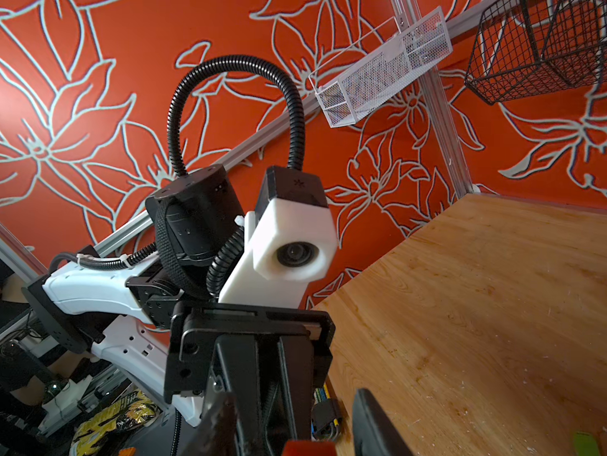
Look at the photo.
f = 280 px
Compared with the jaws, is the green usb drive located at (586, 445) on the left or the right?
Right, I think.
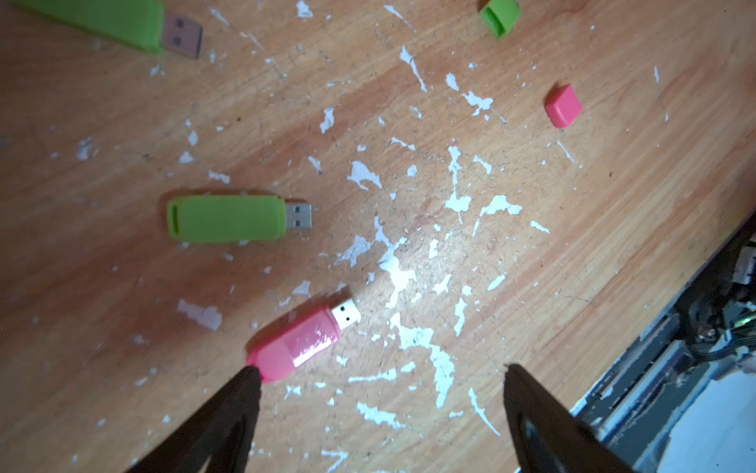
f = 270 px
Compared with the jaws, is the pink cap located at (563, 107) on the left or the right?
Right, I think.
